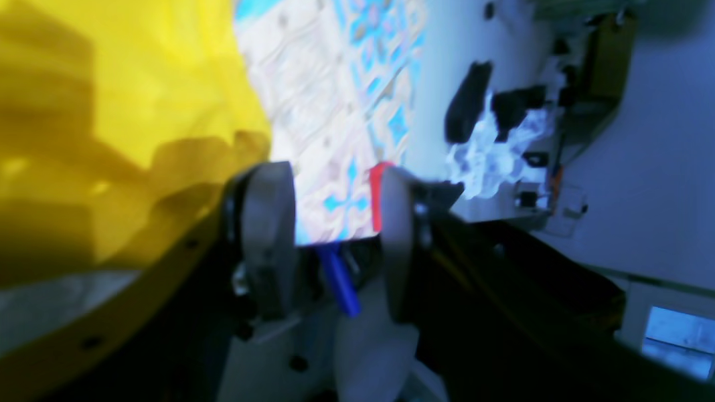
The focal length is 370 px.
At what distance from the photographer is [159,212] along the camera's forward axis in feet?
0.496

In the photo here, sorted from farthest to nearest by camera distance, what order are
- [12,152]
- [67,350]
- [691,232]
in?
[691,232] > [12,152] > [67,350]

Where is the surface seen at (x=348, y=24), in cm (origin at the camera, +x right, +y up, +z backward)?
(-0.7, 11.4, -24.1)

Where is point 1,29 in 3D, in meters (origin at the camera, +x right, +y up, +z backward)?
(-0.104, 0.050, -0.099)

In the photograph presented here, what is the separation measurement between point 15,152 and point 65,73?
30mm

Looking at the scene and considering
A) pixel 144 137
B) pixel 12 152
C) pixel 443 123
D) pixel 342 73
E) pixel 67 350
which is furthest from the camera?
pixel 443 123

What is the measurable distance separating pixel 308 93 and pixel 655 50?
1824mm

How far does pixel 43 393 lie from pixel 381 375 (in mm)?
1242

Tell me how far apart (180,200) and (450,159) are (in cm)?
34.4

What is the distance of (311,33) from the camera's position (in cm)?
21.3

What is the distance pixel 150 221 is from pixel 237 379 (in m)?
1.271

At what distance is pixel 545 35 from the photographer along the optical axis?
82.4 cm

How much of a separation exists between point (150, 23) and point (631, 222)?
1805 millimetres

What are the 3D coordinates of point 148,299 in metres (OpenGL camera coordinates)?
(-0.037, -0.018, -0.062)

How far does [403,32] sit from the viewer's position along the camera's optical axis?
0.306 meters

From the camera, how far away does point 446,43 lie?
1.259ft

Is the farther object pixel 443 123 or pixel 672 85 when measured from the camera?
pixel 672 85

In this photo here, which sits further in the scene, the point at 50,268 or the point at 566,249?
the point at 566,249

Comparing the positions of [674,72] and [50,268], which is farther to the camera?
[674,72]

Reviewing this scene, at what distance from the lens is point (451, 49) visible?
401 millimetres

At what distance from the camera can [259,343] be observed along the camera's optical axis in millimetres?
1280

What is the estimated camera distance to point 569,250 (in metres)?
1.580

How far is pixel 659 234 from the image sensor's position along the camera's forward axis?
149.0cm
